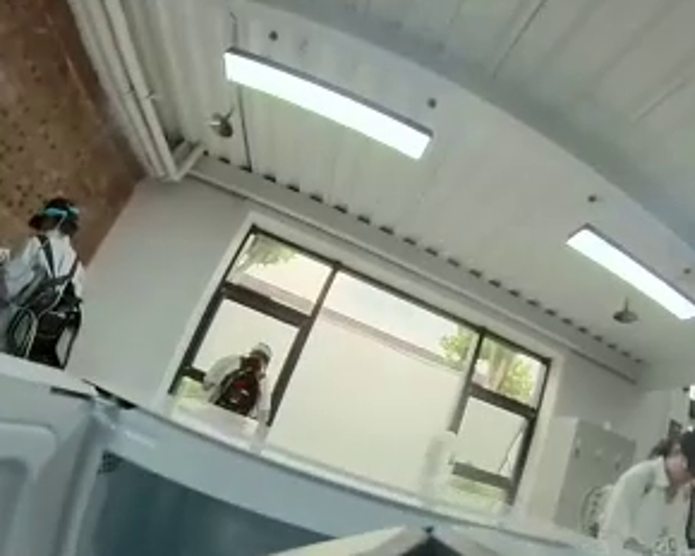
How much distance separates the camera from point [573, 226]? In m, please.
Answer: 2.24
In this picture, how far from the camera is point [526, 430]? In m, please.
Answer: 3.14
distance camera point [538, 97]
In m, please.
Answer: 1.64
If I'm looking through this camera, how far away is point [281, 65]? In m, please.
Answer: 1.76
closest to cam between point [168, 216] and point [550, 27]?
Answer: point [550, 27]
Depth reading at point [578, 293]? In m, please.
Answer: 2.84
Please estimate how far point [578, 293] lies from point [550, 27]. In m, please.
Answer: 2.31
